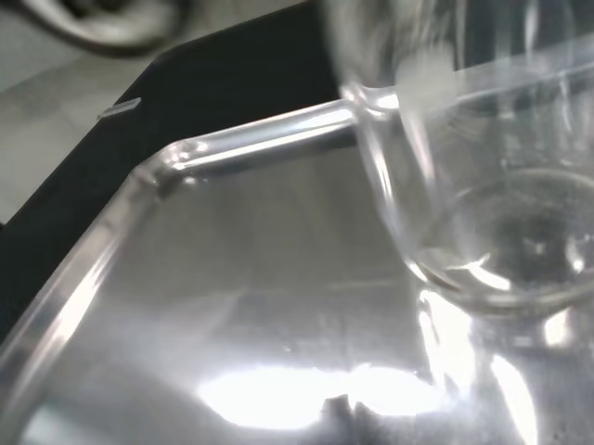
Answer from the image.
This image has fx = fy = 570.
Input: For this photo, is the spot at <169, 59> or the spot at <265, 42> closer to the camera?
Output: The spot at <265, 42>, by the look of it.
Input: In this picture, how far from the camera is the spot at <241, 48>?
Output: I'd estimate 57.4 cm.
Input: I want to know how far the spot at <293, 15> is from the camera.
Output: Estimated at 59.5 cm.
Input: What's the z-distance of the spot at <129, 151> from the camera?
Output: Approximately 46.6 cm.
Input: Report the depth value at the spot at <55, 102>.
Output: 106.5 cm, roughly.
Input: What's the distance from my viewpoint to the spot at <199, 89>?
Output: The camera is 52.3 cm from the spot at <199, 89>.
